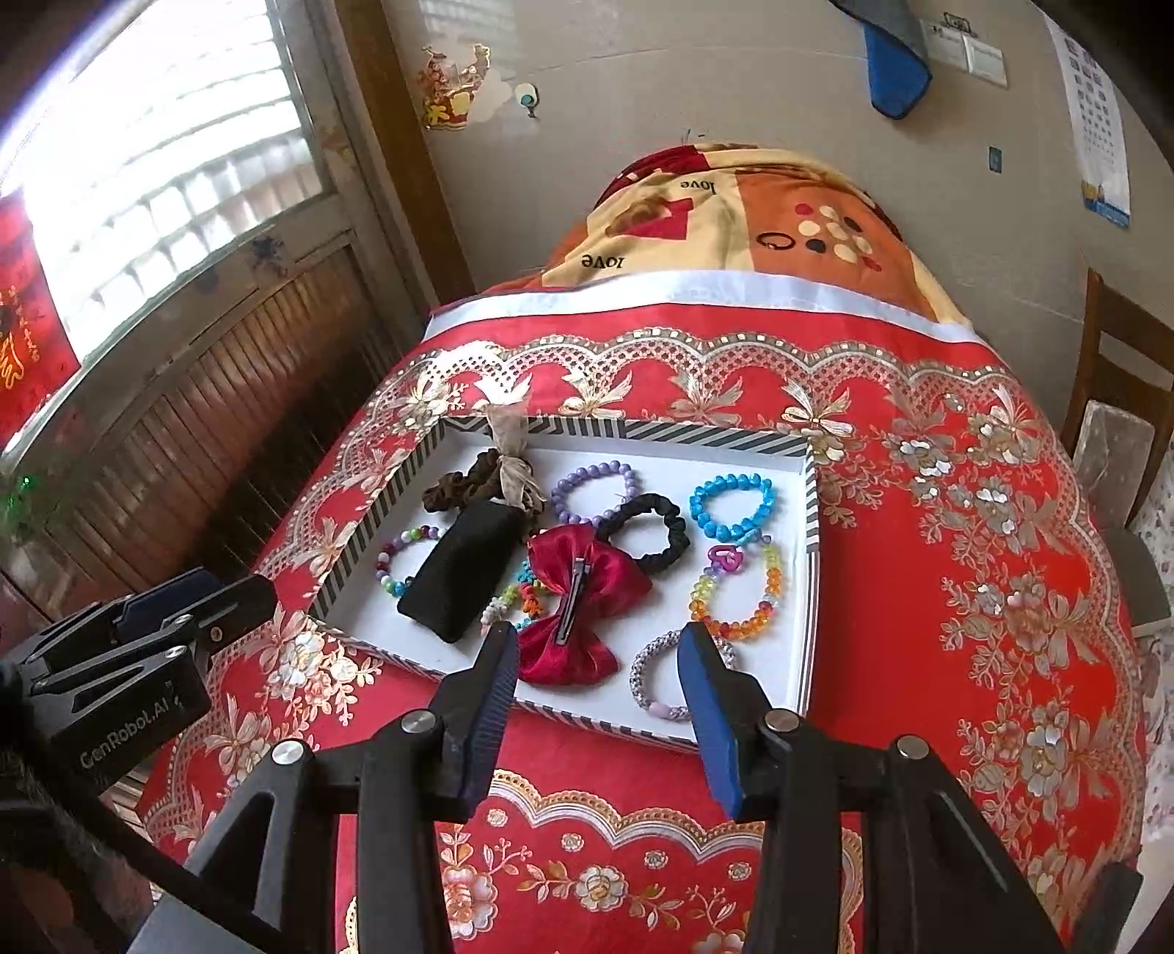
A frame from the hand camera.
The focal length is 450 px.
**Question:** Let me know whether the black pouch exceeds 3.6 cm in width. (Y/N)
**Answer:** Y.

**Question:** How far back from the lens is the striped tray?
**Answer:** Approximately 36.1 cm.

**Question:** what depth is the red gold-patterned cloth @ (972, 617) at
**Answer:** Approximately 22.1 cm.

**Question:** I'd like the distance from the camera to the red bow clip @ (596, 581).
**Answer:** Approximately 27.7 cm.

